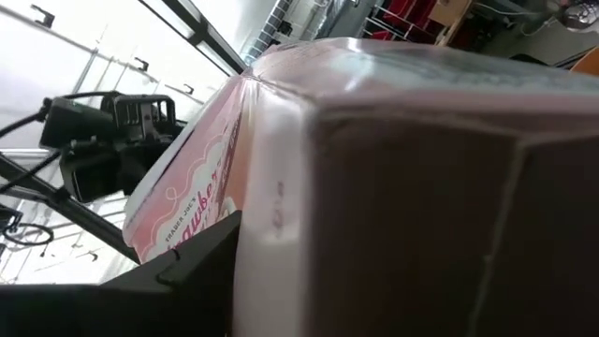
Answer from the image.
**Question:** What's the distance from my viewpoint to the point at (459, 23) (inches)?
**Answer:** 113.6 inches

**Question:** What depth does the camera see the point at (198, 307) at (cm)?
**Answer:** 6.7 centimeters

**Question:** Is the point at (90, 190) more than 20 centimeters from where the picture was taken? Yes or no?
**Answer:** yes

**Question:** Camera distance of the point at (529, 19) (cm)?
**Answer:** 298.8 centimeters

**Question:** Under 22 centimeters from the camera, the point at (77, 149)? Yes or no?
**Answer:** no

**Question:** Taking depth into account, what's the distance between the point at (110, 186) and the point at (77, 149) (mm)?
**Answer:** 49 millimeters

